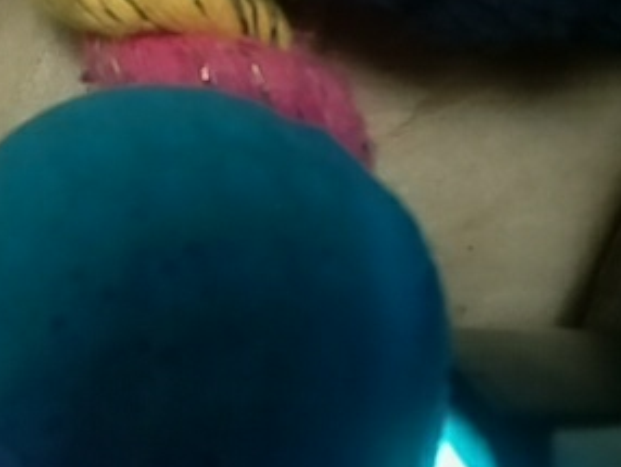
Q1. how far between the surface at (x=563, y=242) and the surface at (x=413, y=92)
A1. 2.1 centimetres

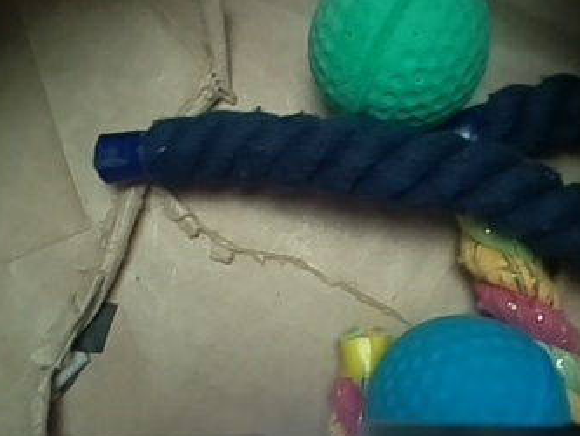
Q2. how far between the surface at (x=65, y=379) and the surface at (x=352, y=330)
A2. 7.6 centimetres

